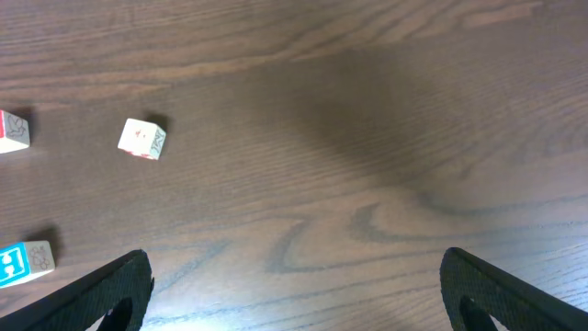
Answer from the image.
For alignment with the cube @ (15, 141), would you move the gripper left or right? left
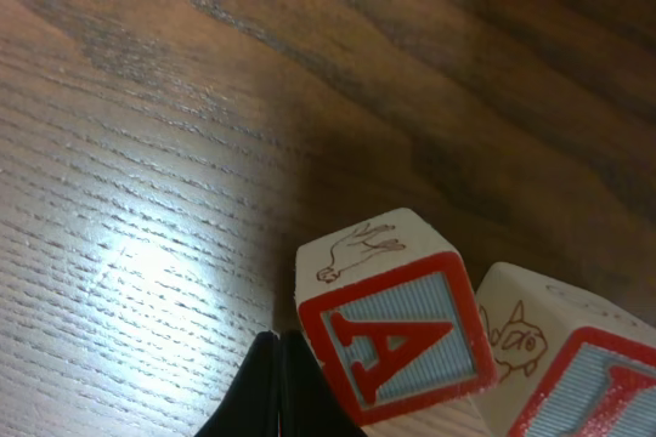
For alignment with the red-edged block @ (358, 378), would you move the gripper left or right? right
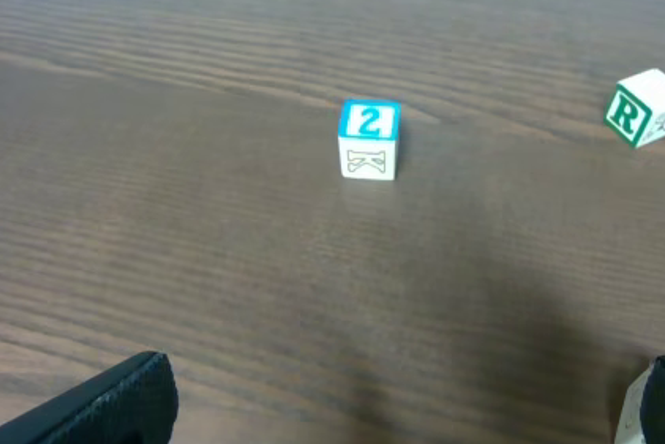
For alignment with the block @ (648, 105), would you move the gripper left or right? right
